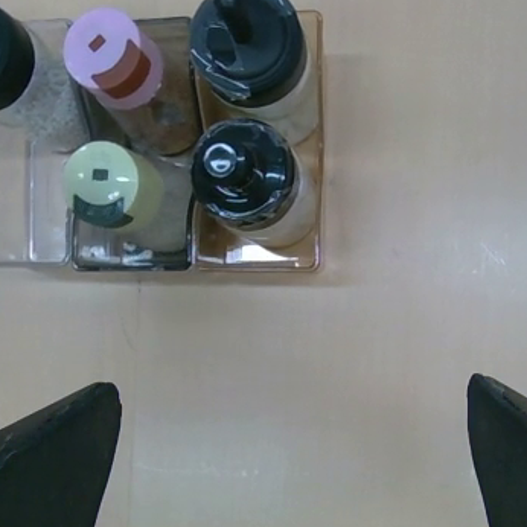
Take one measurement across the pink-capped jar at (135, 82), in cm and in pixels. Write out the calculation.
Physical size ≈ 5.1 cm
Edges: (105, 109), (169, 53)
Size in the image = √((169 − 105)² + (109 − 53)²) = 85 px
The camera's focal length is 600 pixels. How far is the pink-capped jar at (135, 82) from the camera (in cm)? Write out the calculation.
Depth = focal length × physical size ÷ size in the image = 600 × 5.1 ÷ 85 = 36.0 cm
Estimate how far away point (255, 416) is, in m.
0.435
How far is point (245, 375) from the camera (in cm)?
43.6
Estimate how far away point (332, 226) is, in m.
0.426
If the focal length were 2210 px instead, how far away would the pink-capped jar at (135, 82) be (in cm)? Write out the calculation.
Depth = focal length × physical size ÷ size in the image = 2210 × 5.1 ÷ 85 = 132.6 cm
